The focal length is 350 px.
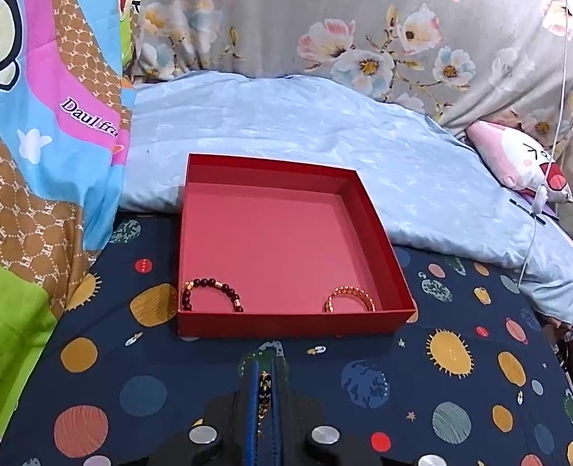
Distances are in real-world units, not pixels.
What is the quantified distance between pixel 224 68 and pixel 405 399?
3.721ft

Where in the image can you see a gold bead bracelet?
(349,296)

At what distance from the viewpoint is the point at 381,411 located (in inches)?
11.04

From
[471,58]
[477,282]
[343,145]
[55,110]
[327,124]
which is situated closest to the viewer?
[55,110]

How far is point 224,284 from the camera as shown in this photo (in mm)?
355

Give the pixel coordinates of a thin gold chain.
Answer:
[264,399]

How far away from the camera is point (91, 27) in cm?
52.1

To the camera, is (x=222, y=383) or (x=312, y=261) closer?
(x=222, y=383)

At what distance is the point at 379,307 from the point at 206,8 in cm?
104.4

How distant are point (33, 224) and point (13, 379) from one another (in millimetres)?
178

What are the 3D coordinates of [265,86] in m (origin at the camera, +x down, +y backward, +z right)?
(-0.477, -1.050, -0.061)

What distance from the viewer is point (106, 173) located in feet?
1.37

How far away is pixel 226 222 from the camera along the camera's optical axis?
1.400ft

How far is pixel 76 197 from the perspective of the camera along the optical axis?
1.158ft

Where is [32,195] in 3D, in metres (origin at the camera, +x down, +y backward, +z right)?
(-0.057, -0.337, -0.306)

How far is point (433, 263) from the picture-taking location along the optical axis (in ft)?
1.69

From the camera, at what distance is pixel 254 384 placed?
0.10 meters

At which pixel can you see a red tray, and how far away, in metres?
[375, 227], 0.435 metres

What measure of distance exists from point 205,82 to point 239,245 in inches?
30.24

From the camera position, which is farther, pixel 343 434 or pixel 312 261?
pixel 312 261

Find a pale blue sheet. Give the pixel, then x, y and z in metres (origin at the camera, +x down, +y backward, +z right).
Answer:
(320, 127), at (-0.272, -0.856, 0.088)

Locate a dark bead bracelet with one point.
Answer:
(210, 291)
